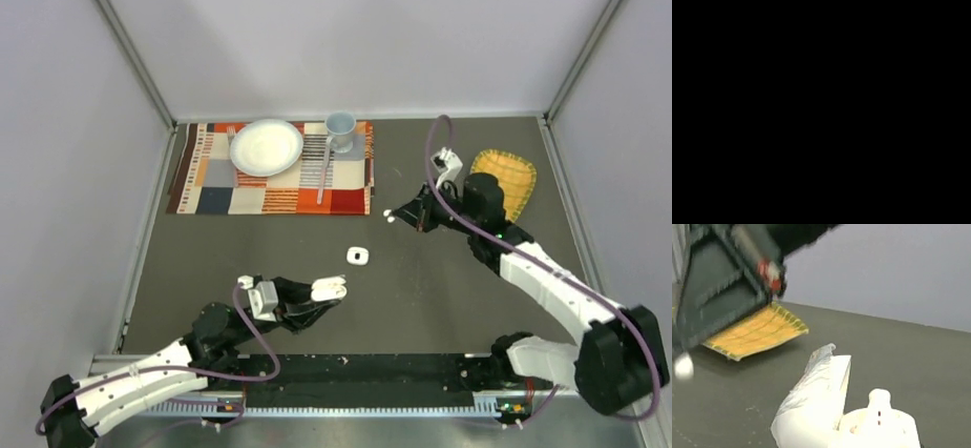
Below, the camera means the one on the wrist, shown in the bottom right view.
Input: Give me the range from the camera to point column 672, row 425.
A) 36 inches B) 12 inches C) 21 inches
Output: C) 21 inches
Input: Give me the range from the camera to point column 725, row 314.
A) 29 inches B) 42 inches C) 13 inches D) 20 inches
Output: C) 13 inches
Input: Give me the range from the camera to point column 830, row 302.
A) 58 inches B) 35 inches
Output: B) 35 inches
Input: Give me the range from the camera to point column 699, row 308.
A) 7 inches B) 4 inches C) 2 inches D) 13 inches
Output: D) 13 inches
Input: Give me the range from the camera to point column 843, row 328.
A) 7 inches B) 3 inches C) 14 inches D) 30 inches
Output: D) 30 inches
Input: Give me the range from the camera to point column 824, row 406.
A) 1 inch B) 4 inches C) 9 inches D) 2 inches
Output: B) 4 inches
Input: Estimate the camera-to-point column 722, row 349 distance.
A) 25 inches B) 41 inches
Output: A) 25 inches
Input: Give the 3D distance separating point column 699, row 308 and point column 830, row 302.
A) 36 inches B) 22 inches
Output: B) 22 inches
